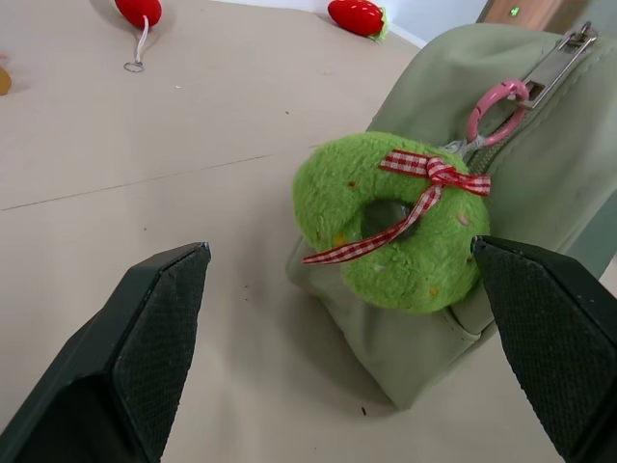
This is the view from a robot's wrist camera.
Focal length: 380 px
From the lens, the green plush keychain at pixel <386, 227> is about 14 cm away.
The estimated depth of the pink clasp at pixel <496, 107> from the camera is 13 cm.
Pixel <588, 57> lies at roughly 12 cm from the camera.
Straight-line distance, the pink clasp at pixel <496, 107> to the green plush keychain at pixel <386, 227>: 6 cm.
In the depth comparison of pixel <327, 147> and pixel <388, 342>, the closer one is pixel <327, 147>.
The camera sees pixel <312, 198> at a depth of 14 cm.
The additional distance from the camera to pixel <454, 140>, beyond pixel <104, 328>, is 8 cm.
